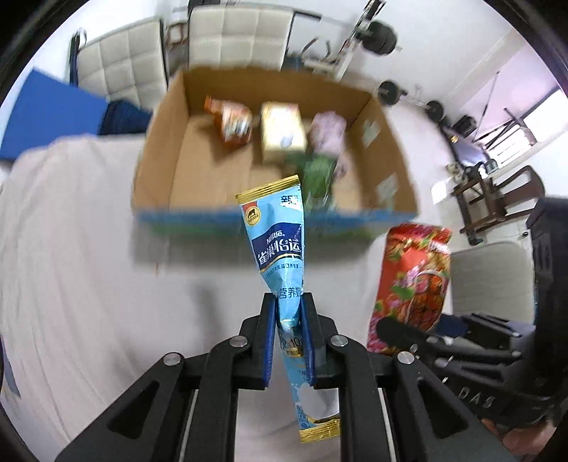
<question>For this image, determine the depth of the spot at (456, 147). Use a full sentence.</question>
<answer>The camera sees the spot at (456, 147) at a depth of 178.5 centimeters.</answer>
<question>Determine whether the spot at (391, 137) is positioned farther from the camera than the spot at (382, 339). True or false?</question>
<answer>True</answer>
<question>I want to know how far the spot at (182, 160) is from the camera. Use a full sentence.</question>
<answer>The distance between the camera and the spot at (182, 160) comes out to 30.2 centimeters.</answer>
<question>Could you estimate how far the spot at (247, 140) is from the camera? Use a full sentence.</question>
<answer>The distance from the camera to the spot at (247, 140) is 31.5 centimeters.</answer>
